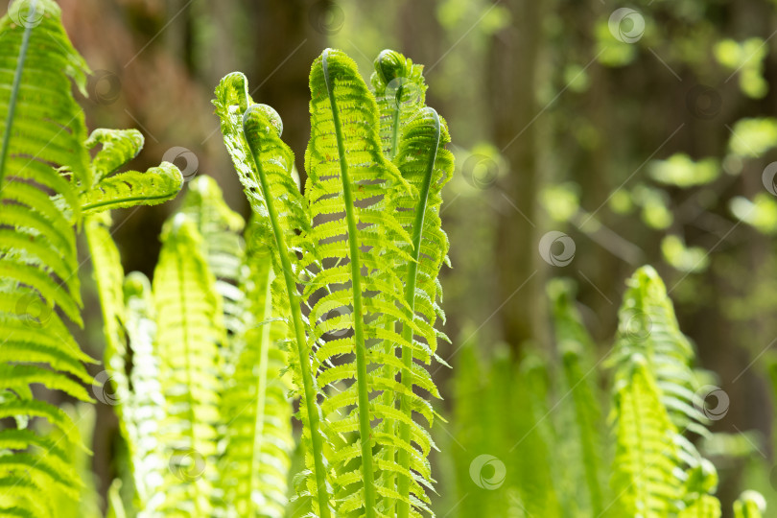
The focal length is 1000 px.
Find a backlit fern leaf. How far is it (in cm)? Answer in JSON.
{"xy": [396, 96], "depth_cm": 81.8}
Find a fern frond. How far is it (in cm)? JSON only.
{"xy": [142, 394], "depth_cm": 99.3}
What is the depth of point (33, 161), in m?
0.762
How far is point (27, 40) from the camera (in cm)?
76.2
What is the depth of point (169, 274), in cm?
101.1
